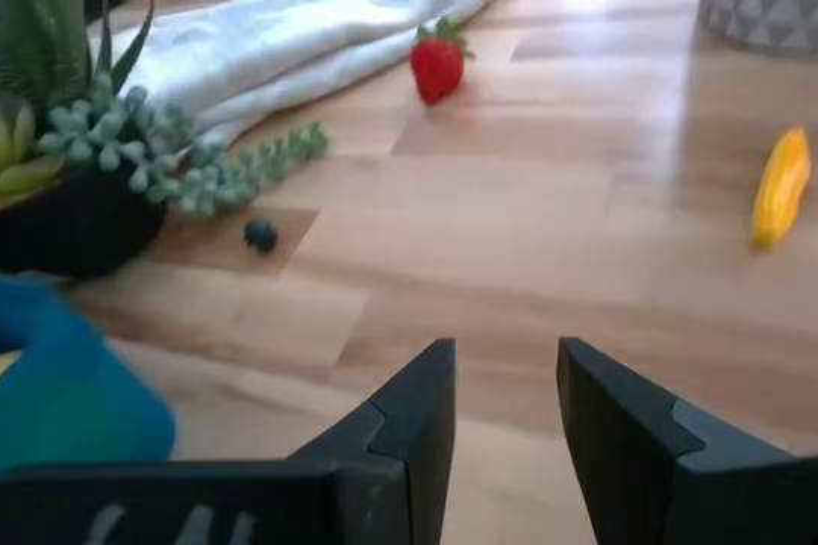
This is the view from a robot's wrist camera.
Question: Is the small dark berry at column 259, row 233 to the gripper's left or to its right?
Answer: Left

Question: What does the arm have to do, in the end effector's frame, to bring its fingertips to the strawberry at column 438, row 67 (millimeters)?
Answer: 28 millimeters to the left, 68 millimeters up, 206 millimeters forward

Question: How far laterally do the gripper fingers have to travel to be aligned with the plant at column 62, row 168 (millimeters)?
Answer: 184 millimeters to the left

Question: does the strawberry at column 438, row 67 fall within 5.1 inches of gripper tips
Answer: Nope

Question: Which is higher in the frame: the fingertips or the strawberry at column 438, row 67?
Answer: The strawberry at column 438, row 67

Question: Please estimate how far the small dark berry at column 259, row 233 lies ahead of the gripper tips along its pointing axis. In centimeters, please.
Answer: Roughly 12.8 centimeters

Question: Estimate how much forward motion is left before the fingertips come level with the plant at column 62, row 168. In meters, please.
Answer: Roughly 0.114 meters

